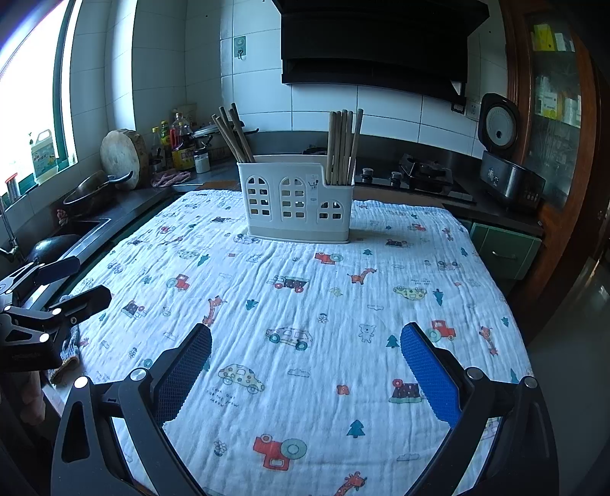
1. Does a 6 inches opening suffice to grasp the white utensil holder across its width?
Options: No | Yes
No
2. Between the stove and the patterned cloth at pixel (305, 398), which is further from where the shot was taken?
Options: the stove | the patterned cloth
the stove
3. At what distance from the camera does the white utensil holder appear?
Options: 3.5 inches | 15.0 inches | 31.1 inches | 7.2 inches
15.0 inches
